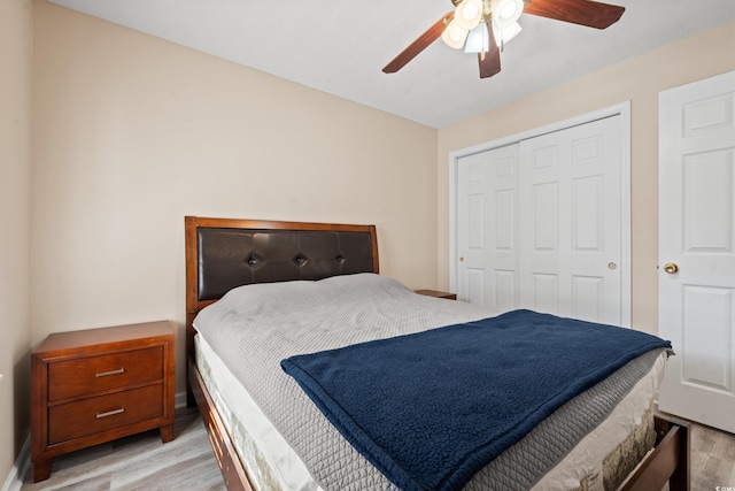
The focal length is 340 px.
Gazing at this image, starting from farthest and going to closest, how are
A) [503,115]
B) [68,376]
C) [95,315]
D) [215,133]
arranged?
1. [503,115]
2. [215,133]
3. [95,315]
4. [68,376]

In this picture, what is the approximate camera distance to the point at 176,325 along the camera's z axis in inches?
86.0

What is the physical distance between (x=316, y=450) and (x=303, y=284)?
5.10 ft

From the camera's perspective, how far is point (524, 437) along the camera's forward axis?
2.33 ft

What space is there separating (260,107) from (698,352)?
3.34 meters

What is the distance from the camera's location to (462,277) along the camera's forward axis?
3584 mm

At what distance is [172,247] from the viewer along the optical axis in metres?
2.17

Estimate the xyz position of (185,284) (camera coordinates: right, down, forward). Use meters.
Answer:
(-1.18, 0.25, 2.20)

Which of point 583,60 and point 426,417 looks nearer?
point 426,417

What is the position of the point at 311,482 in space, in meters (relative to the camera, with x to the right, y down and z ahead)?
(-0.12, 0.50, 0.71)

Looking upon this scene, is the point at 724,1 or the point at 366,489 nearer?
the point at 366,489

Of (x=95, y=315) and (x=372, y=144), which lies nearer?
(x=95, y=315)

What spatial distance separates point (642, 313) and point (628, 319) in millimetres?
92

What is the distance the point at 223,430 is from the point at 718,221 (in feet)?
9.43

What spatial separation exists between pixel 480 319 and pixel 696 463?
1.28 m

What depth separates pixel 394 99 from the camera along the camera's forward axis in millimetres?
3008

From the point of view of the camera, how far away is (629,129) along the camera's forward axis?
2.37 metres

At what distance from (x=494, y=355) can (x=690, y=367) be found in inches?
74.9

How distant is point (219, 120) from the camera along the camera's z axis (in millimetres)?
2359

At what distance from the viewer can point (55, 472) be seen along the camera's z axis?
157 cm

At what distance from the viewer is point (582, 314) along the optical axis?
2652 mm

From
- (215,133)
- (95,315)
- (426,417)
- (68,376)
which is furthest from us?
(215,133)

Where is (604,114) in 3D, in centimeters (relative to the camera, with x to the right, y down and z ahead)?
(175, -97, 249)
